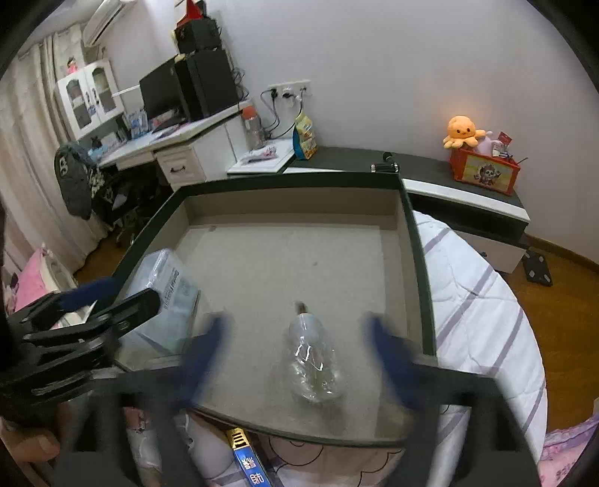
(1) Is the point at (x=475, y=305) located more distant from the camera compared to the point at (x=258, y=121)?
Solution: No
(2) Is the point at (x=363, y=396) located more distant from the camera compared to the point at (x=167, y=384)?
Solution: Yes
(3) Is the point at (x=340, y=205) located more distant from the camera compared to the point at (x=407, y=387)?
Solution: Yes
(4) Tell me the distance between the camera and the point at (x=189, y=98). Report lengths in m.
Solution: 0.866 m
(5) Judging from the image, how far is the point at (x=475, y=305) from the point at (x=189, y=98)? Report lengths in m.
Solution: 1.296 m
